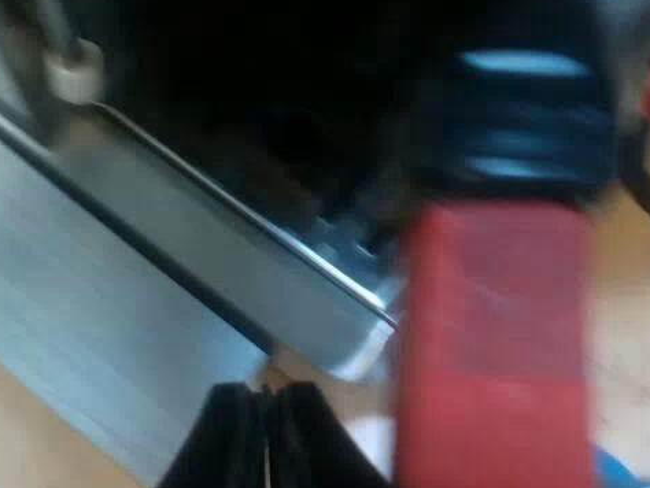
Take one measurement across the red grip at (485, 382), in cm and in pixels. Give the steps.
True span ≈ 2.0 cm
Opposite edges: (395, 382), (587, 382)
Span in pixels = 587 - 395 = 192 px
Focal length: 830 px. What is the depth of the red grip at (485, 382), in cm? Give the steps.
Depth = focal length · true span / span in pixels = 830 · 2.0 / 192 = 8.6 cm
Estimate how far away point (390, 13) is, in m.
0.268
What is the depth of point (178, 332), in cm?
24.2
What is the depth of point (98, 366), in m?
0.240
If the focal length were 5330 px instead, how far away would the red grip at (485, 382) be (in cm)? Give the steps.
Depth = focal length · true span / span in pixels = 5330 · 2.0 / 192 = 55.5 cm
